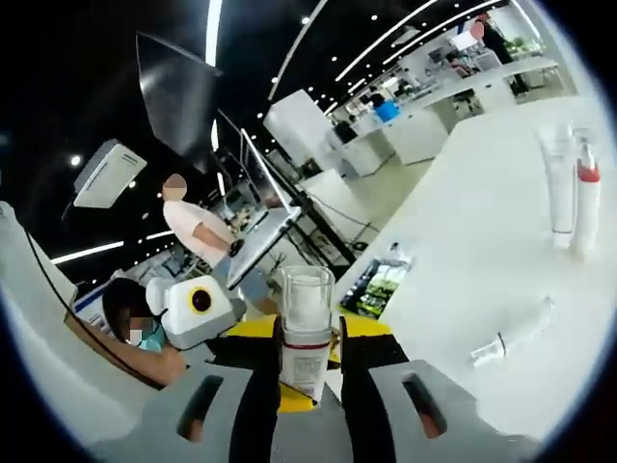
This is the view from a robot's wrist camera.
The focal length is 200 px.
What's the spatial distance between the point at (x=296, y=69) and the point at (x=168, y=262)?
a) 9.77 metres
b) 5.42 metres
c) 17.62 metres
b

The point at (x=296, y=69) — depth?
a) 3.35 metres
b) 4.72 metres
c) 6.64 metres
a

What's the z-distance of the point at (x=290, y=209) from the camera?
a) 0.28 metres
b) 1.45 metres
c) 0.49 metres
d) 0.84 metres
c

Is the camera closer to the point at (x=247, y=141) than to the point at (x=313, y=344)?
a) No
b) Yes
a

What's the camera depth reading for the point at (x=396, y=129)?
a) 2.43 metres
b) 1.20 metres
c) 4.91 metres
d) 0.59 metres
a

